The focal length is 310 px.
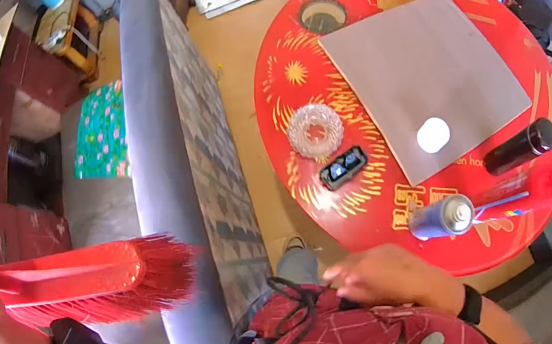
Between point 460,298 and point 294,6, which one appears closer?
point 460,298

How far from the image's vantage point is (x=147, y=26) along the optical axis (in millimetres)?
702

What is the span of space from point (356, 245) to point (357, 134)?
24.2 centimetres

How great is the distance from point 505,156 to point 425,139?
0.777 ft

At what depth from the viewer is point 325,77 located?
2.348 feet

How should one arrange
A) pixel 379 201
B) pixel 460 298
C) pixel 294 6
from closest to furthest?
pixel 460 298 → pixel 379 201 → pixel 294 6

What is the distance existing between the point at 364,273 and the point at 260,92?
533mm

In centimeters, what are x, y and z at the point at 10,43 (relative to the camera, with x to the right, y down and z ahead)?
(-111.3, -53.7, 83.0)

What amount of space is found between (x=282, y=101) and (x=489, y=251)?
0.611 metres

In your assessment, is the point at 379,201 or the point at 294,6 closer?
the point at 379,201

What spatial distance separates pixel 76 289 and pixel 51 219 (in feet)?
3.514

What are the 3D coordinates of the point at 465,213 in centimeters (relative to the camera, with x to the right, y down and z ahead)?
(29.2, 6.6, 40.0)

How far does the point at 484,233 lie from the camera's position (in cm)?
56.7

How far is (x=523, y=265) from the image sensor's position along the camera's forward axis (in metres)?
0.877

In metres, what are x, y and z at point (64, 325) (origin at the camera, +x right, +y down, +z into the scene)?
(-0.204, 0.155, 0.218)

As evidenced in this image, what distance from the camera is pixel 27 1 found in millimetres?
1197

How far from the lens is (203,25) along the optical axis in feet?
6.631

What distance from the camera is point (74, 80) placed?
128.3cm

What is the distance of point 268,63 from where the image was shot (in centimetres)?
75.0

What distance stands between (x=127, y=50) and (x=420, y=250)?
2.836 ft

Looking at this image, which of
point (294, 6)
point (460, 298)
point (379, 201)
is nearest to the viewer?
point (460, 298)

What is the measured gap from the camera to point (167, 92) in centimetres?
66.5
